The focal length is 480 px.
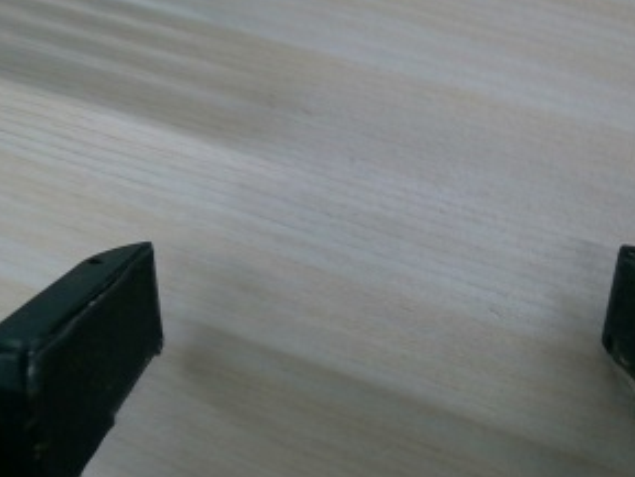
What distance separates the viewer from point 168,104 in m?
0.123

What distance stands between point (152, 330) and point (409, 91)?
82 mm

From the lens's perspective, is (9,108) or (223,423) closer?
(223,423)

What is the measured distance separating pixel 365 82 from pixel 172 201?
56 millimetres

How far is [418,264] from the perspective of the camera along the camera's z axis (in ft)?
0.346

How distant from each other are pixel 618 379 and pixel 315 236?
7.1 cm

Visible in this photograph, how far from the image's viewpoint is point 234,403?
0.100m

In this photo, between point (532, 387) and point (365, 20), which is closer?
point (532, 387)

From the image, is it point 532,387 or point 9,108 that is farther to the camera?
point 9,108

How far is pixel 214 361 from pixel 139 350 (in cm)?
2.5

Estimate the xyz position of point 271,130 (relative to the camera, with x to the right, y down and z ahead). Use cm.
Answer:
(-1.1, -2.7, 11.8)

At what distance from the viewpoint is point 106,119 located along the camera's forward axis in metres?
0.123

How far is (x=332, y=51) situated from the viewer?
0.124m

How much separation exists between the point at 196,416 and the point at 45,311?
0.046 m

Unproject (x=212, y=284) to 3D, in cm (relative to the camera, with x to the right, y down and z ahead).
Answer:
(-2.3, 1.0, 10.8)

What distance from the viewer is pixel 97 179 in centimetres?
11.8

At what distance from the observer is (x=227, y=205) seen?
0.113m

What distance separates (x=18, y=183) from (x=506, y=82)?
0.123 metres

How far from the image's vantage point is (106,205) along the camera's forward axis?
115 millimetres

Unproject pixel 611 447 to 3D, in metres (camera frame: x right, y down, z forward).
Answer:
(0.058, 0.041, 0.092)

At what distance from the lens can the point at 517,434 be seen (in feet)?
0.309
